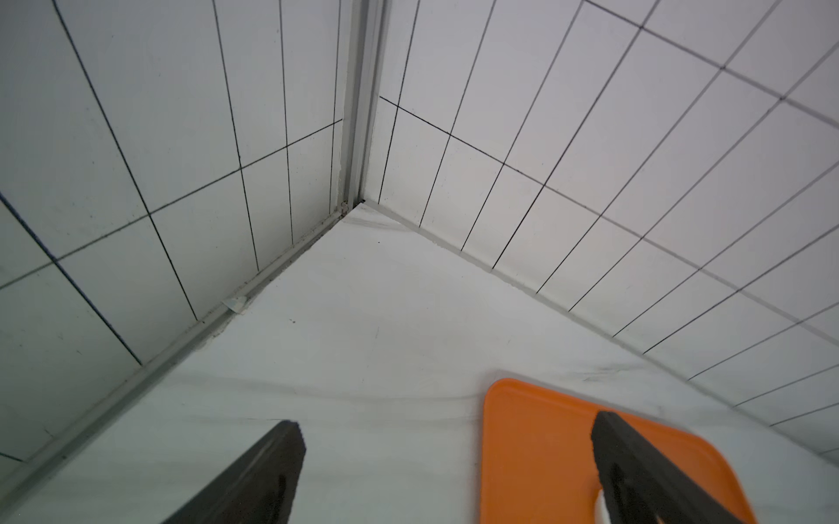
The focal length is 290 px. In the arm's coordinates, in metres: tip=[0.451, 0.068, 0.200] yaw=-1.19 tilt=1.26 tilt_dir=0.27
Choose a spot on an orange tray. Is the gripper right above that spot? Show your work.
Orange tray: pixel (540, 484)
Where the gripper would land: (343, 507)
Offset right in the image ≈ 0.178 m
Offset up in the image ≈ 0.022 m
Image right, in the arm's axes = (cos(yaw), sin(yaw)) = (cos(-1.19), sin(-1.19)) = (0.372, -0.928)
Image up, in the arm's axes = (-sin(yaw), cos(yaw)) = (0.928, 0.372)
Move = offset right × image right + offset up × image up = 0.178 × (0.372, -0.928) + 0.022 × (0.928, 0.372) = (0.087, -0.157) m
Goal = tip + move = (0.451, 0.068) + (0.087, -0.157) = (0.538, -0.089) m
Length of the move = √(0.087² + (-0.157)²) = 0.179 m
Lined up (within 0.02 m)? 0.179 ≥ 0.02, so no
